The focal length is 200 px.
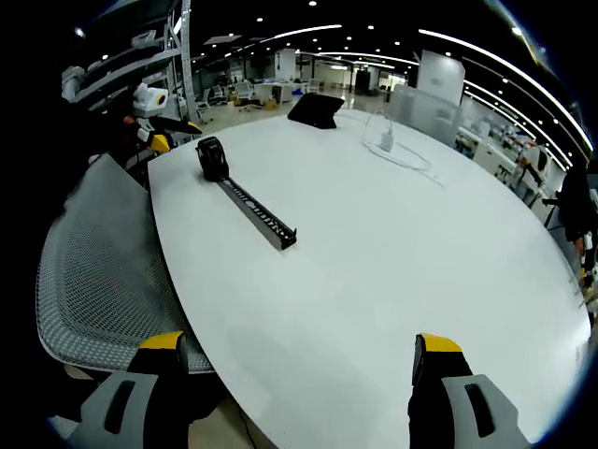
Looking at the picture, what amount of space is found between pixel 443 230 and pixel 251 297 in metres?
0.319

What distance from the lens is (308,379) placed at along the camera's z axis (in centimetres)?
15.0

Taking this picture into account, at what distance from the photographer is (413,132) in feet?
2.177

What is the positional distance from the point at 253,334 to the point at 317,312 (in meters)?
0.069

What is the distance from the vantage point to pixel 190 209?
305 mm

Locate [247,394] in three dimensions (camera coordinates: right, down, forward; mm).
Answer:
(-50, 145, 136)

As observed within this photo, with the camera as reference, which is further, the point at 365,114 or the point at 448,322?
the point at 365,114

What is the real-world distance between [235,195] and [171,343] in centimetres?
28.3

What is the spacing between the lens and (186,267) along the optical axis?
0.749 feet

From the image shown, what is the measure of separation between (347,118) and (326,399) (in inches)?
35.79

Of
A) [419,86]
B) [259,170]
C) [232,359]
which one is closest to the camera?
[232,359]

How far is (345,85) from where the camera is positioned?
168.71 inches

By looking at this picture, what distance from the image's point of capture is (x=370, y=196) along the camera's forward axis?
329mm

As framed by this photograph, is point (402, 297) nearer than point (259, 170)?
Yes

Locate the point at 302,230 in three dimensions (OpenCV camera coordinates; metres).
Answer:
(0.002, -0.009, 0.273)

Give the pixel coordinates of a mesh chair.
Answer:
(98, 282)

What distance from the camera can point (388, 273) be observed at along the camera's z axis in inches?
8.97

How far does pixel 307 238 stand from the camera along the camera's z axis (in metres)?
0.263
